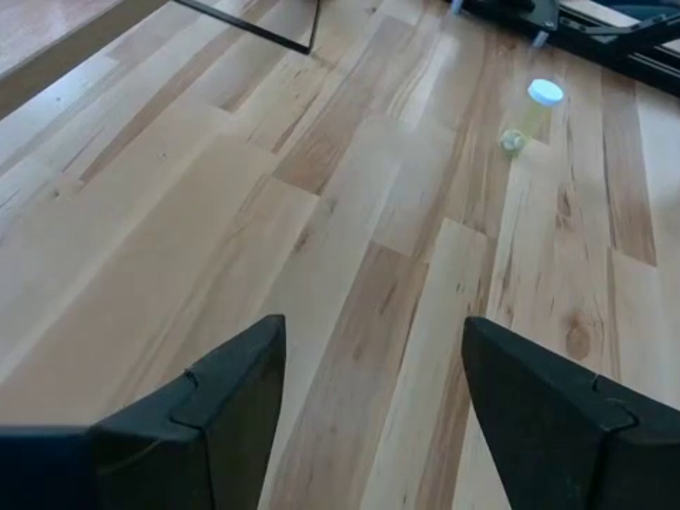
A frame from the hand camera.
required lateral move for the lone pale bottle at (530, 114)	Right.
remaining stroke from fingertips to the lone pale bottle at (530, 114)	11.5 in.
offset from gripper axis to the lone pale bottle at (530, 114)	Right: 5.6 in; up: 1.6 in.
